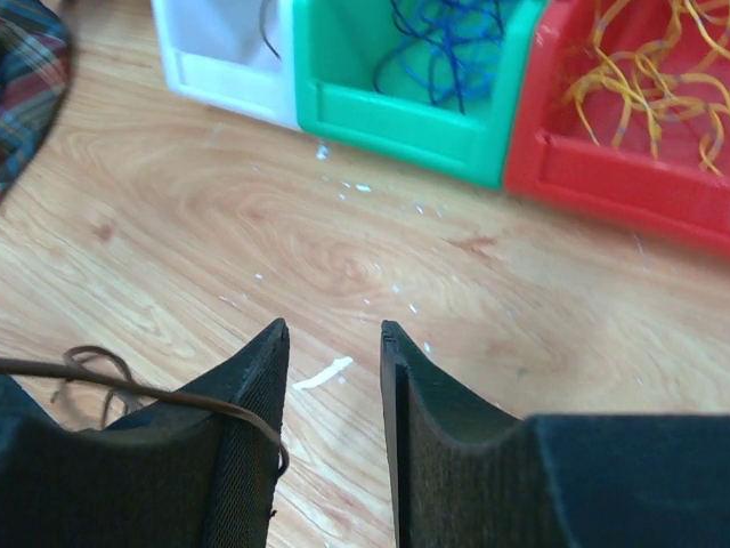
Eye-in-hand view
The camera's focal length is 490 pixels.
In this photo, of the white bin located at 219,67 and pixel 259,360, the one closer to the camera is pixel 259,360.
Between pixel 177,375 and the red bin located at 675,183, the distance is 26.1 cm.
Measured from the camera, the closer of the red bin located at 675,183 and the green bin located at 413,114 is the red bin.
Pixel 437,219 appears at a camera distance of 25.8 cm.
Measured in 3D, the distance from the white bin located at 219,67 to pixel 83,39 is 25.9 cm.
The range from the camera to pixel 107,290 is 32.6 cm.
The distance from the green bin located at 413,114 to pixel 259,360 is 16.2 cm.
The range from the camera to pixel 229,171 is 32.4 cm.
